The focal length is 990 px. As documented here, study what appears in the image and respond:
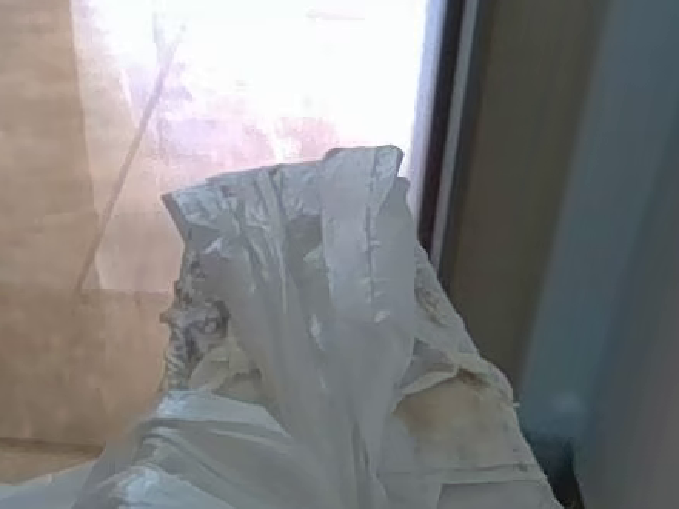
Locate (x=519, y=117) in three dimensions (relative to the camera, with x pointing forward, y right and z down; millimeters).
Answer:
(753, 128, -100)

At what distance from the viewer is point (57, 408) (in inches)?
40.56

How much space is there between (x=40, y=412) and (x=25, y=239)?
31.8 centimetres

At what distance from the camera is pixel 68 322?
1.141 meters

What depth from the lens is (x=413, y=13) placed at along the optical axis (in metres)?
1.910

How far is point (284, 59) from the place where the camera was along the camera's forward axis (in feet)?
5.639

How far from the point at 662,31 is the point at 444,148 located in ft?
0.592

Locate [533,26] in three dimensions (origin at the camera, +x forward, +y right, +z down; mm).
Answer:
(711, 130, -157)

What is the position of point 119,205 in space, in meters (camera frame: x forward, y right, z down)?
(1.342, -0.305, -0.067)

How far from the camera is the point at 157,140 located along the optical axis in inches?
58.47

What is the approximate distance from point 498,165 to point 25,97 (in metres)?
1.031

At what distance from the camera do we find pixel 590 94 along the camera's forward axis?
74.6 centimetres

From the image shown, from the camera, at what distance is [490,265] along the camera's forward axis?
831 mm

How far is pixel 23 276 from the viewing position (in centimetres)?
120.4

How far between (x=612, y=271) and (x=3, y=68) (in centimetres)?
117.7

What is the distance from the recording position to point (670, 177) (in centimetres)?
75.7

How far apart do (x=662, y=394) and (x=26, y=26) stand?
1.409 metres
